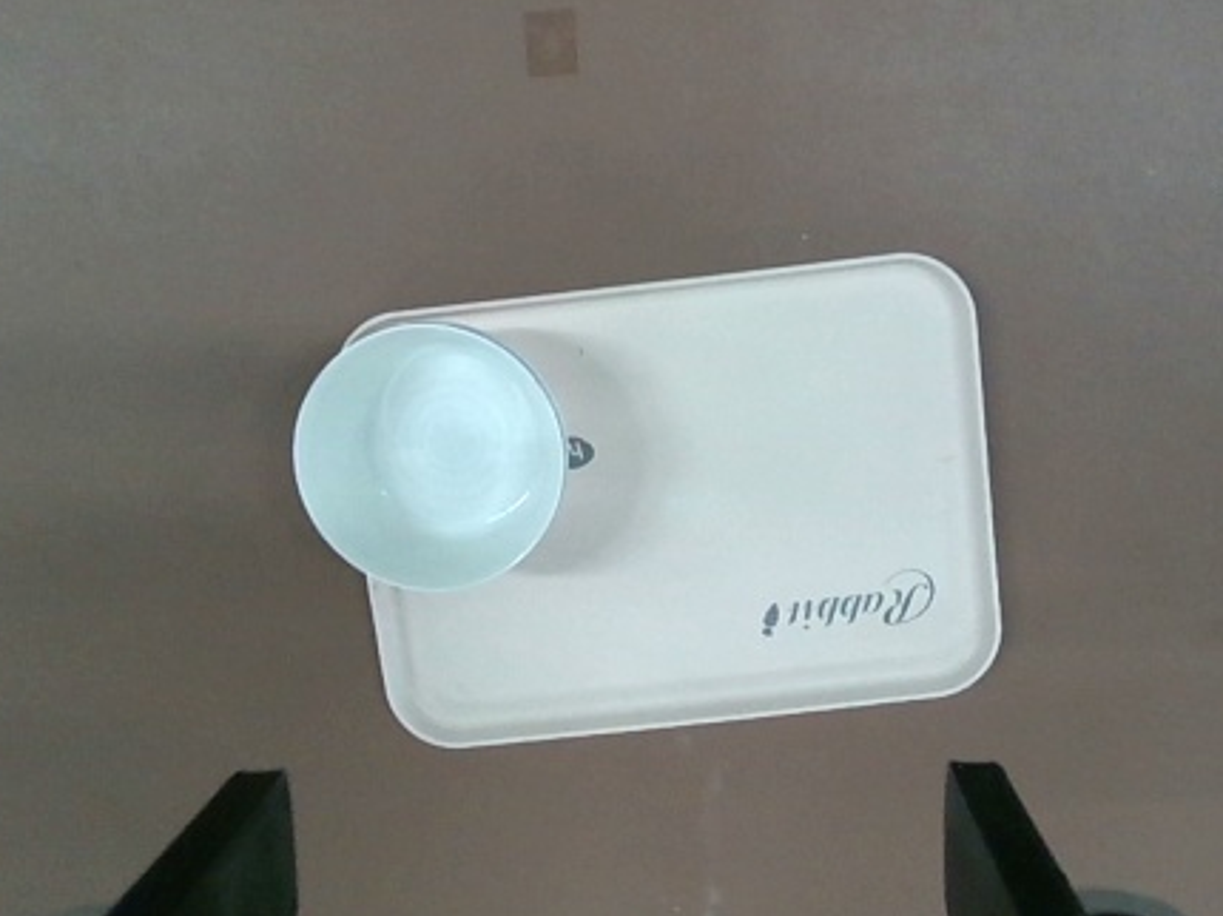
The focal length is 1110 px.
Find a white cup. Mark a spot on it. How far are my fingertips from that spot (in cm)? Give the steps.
Where the fingertips would meet: at (625, 787), depth ≈ 16.4 cm
White cup: at (436, 450), depth ≈ 52.2 cm
Forward = object depth - fingertip depth = 52.2 - 16.4 = 35.8 cm
Right of the fingertips ≈ -11.2 cm
Down from the fingertips ≈ -2.4 cm
Total distance = sqrt(forward^2 + right^2 + down^2) = sqrt(35.8^2 + (-11.2)^2 + (-2.4)^2) = 37.6 cm
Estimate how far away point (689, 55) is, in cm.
51.3
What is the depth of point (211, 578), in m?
0.55
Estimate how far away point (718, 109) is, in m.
0.52
